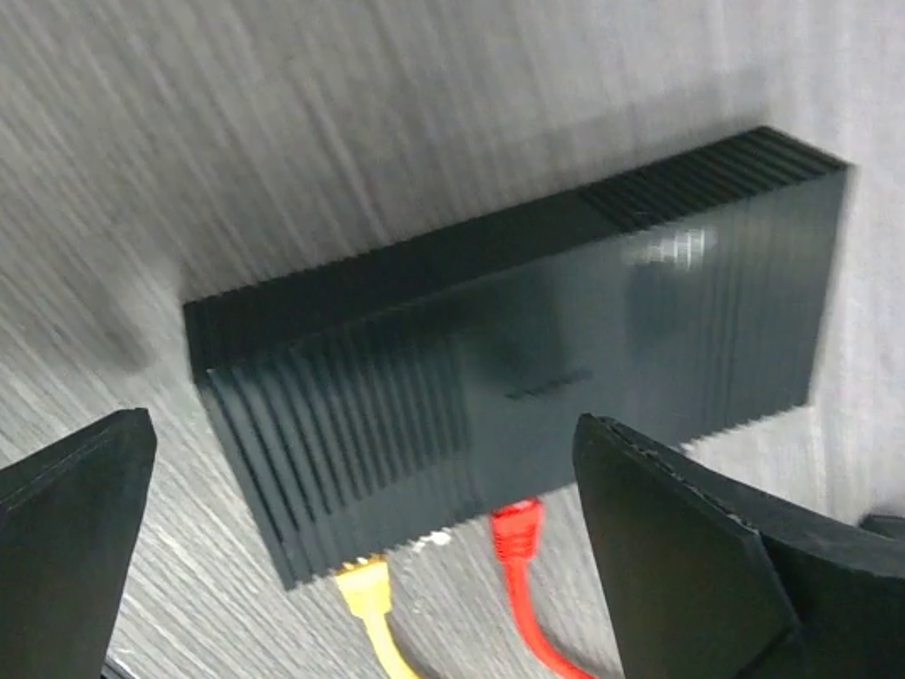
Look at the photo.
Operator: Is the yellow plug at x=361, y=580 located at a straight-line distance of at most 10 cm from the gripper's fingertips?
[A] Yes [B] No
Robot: A
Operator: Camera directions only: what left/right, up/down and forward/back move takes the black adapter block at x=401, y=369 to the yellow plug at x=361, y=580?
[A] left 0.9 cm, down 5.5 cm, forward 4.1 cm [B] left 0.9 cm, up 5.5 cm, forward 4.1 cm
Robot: A
